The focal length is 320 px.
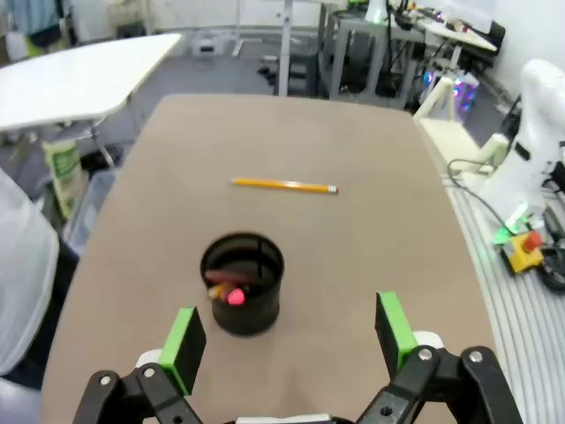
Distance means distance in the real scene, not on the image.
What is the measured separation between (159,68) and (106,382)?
344.3 cm

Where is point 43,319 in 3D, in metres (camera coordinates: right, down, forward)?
(-0.470, 0.197, 0.480)

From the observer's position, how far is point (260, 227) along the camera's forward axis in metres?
0.47

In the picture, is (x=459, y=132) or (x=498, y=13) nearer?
(x=459, y=132)

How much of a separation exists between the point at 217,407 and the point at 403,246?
34.1cm

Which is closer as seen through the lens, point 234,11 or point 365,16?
point 365,16

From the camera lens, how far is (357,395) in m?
0.32

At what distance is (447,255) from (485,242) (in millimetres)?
295

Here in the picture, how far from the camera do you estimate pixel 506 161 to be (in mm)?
632

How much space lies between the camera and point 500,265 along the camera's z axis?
612 millimetres

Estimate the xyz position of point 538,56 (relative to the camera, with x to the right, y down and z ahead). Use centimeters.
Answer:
(246.0, -157.0, 209.4)

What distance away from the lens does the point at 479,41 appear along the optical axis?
176.0 cm

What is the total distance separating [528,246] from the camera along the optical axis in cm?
55.0

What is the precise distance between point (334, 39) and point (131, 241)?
2.56m

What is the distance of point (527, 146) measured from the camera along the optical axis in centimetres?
54.2

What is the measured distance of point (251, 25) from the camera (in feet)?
10.83

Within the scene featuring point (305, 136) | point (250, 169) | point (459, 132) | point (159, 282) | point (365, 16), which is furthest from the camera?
point (365, 16)

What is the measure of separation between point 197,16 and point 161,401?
3.99m

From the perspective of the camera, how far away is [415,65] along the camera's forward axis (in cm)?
212.6

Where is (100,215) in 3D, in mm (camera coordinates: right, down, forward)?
(-297, -5, 460)

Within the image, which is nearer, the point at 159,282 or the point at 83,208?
the point at 159,282

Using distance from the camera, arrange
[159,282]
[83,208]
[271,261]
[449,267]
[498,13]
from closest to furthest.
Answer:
[271,261] → [159,282] → [449,267] → [83,208] → [498,13]

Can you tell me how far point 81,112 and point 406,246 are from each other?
2.556ft
